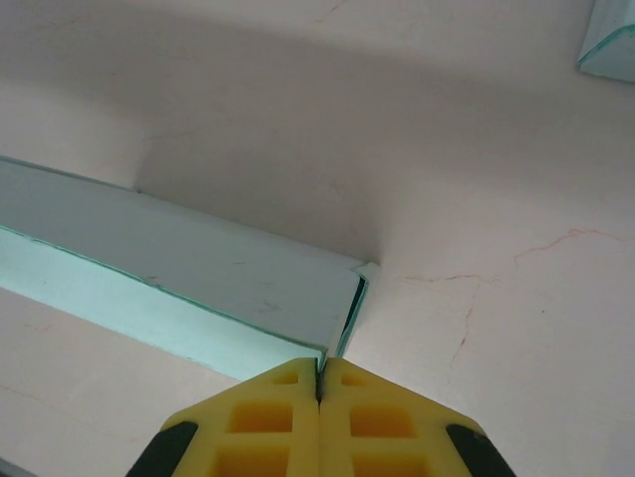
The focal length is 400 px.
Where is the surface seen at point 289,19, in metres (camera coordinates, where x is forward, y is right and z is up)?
(0.210, -0.015, 0.117)

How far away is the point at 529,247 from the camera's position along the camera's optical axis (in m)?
0.195

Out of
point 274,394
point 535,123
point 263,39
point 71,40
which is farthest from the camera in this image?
point 71,40

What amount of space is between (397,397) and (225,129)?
188mm

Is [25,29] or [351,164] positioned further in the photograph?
[25,29]

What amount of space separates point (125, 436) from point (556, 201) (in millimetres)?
291

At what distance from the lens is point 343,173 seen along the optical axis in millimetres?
211

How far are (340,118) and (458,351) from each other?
138 millimetres

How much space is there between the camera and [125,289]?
0.113 metres

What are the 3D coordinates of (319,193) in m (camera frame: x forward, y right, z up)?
(0.215, 0.001, 0.025)

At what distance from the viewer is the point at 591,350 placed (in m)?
0.193

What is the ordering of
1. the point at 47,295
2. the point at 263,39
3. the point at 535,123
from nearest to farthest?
1. the point at 47,295
2. the point at 535,123
3. the point at 263,39

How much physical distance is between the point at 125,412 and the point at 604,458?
275 mm

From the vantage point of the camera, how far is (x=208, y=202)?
0.228 meters

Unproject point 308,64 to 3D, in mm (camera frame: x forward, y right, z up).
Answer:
(210, -5, 93)

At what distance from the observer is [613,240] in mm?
187

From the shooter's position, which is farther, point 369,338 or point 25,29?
point 25,29

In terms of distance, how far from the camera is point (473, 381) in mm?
206

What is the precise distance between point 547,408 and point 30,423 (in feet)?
1.079

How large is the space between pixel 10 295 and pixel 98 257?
0.211 meters

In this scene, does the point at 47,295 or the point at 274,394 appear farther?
the point at 47,295

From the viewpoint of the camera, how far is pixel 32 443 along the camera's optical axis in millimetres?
273

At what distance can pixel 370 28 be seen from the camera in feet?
0.662
